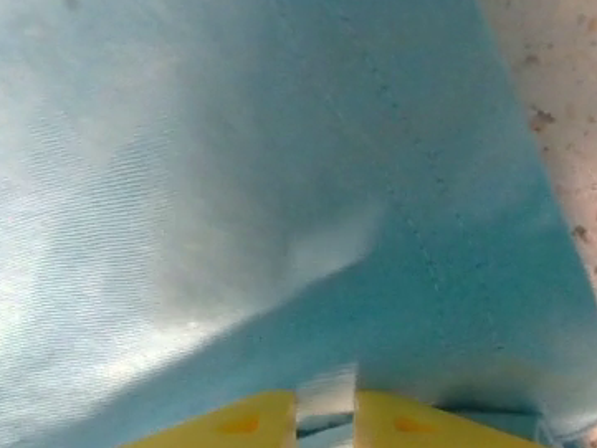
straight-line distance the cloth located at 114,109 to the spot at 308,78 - 29 mm
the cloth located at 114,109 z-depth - 94 mm
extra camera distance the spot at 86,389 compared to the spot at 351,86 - 35 mm
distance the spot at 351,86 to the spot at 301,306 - 35 mm
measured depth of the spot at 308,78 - 85 mm
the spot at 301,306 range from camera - 100 mm
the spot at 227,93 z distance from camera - 89 mm
